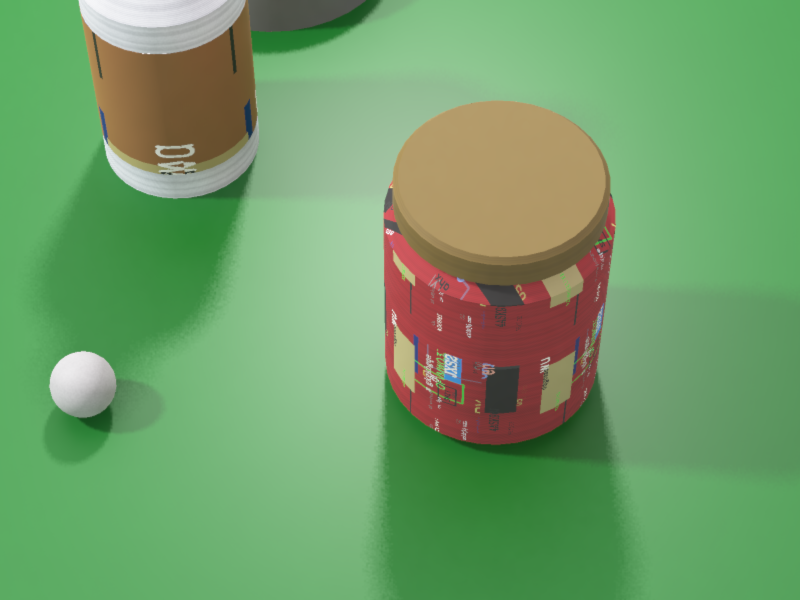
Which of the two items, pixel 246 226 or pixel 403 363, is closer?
pixel 403 363

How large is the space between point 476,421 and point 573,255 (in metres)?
0.091

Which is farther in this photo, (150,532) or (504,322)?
(150,532)

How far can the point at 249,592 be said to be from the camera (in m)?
0.712

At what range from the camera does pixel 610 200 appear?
702 millimetres

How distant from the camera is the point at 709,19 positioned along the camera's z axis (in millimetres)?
891

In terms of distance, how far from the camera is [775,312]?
78.9 centimetres

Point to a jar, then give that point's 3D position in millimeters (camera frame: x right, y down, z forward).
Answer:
(496, 270), at (33, -10, 666)

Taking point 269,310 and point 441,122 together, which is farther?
point 269,310

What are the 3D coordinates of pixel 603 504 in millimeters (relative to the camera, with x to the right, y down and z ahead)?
(76, 76, 735)

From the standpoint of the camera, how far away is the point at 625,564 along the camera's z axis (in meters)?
0.719

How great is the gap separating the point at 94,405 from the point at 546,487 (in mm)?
174

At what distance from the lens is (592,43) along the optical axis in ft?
2.893

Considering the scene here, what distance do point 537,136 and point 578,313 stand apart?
6.4cm

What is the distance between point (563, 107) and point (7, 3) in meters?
0.259

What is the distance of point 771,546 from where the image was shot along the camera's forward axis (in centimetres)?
72.3

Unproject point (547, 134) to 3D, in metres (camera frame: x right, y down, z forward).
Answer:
(0.052, -0.059, 0.697)

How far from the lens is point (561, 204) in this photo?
0.677 m
